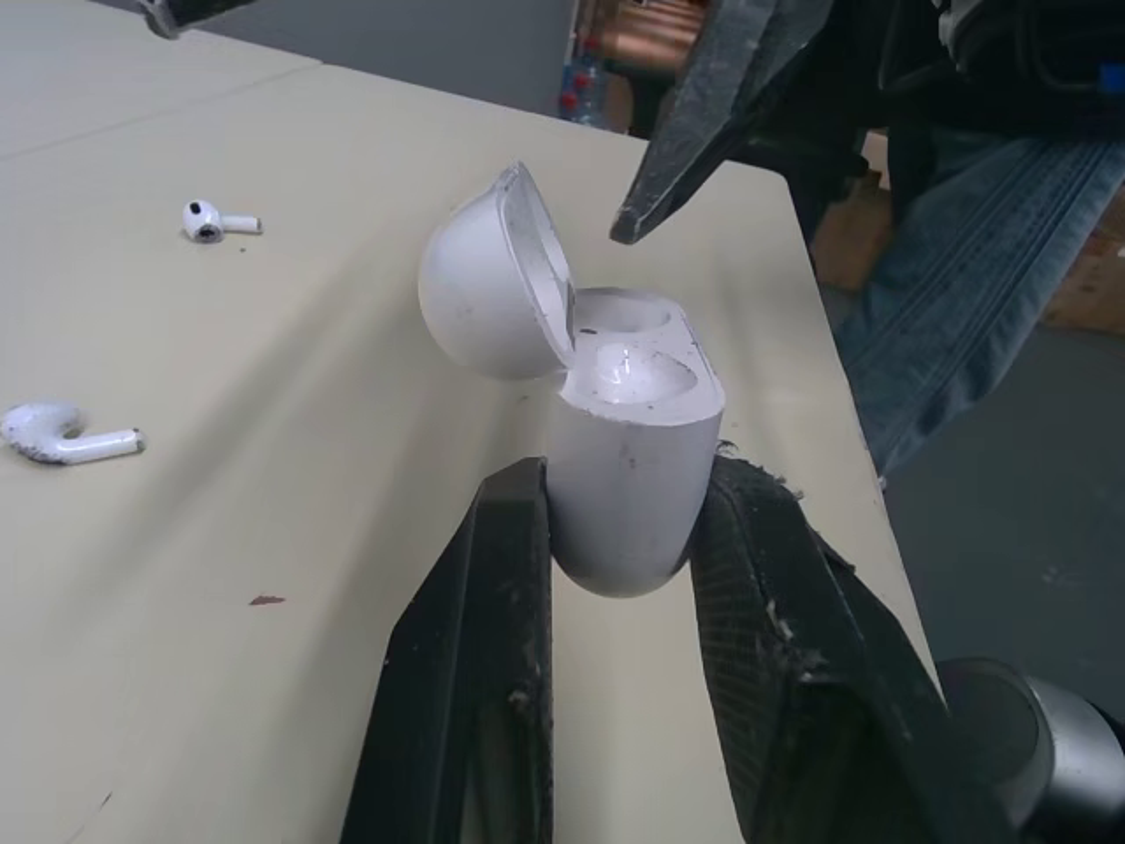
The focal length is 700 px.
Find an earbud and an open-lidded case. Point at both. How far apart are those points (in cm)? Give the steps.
Earbud: at (204, 224), depth ≈ 29.0 cm
Open-lidded case: at (638, 403), depth ≈ 7.7 cm
Offset across the image ≈ 17.9 cm
Depth offset = 29.0 − 7.7 = 21.3 cm
Total distance = √(offset across the image² + depth offset²) = √(17.9² + 21.3²) = 27.8 cm
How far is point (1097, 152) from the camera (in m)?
0.709
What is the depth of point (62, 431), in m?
0.186
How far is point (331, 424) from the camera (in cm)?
21.3
